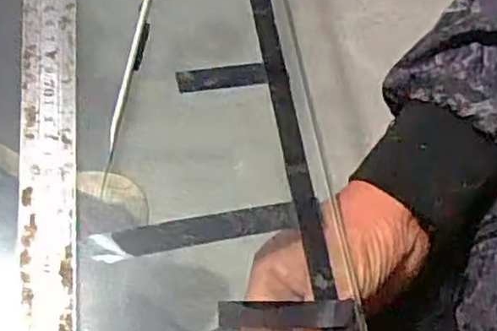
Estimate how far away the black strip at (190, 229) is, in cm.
34.5
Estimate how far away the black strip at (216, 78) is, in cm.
36.8
